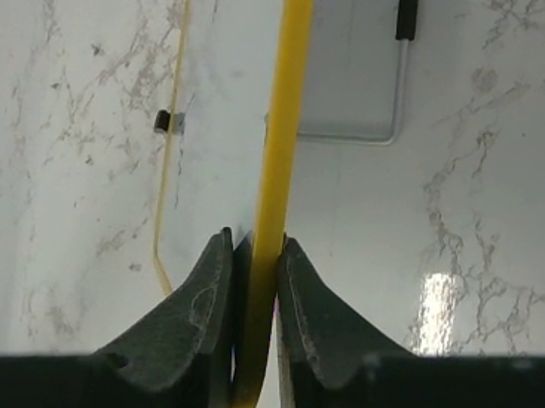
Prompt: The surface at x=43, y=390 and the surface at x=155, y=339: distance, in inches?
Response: That's roughly 2.1 in.

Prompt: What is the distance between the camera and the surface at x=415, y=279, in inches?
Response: Roughly 12.5 in from the viewpoint.

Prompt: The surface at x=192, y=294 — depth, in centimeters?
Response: Close to 10.4 cm.

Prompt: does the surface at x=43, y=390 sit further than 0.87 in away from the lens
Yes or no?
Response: yes

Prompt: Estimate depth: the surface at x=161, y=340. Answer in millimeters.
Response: I'd say 84 mm.

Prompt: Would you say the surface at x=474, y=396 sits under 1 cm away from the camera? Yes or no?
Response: no

